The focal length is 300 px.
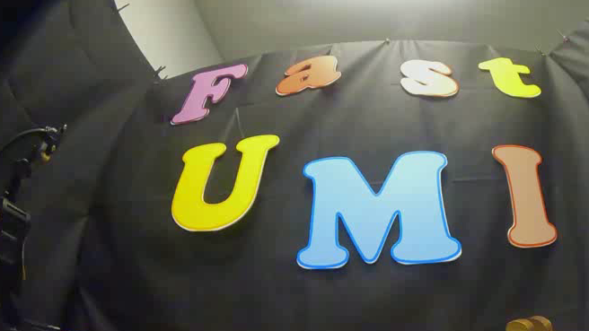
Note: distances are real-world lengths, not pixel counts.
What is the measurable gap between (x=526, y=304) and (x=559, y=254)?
16.9 centimetres

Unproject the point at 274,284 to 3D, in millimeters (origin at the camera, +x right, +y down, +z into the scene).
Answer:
(-60, 297, 603)

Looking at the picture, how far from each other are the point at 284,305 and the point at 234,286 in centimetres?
13.8

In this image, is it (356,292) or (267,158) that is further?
(267,158)

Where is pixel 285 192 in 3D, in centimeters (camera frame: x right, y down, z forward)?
(-2.5, 7.7, 73.9)

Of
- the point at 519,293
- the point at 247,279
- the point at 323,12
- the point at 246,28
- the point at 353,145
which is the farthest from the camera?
the point at 246,28

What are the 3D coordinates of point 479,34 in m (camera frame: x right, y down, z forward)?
(1.312, -1.318, 1.772)

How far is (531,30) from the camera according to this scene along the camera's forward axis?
149.4cm

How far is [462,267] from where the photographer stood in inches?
19.20

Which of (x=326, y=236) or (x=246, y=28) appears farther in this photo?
(x=246, y=28)

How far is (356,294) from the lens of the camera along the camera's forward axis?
1.739ft

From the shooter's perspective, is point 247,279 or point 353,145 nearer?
point 247,279

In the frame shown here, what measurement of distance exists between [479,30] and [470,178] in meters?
1.983

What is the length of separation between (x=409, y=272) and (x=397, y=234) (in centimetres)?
9.9

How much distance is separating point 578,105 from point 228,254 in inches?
47.86

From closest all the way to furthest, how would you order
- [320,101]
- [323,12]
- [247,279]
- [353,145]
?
[247,279] < [353,145] < [320,101] < [323,12]

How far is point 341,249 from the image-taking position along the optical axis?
0.595 meters

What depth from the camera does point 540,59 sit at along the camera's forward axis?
83.2 centimetres

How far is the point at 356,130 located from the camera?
80.8cm

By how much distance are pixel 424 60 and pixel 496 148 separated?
0.527 meters

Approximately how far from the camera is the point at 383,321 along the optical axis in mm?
480

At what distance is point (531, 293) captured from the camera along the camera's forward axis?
1.306 feet

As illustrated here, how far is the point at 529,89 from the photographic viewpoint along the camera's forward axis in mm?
750
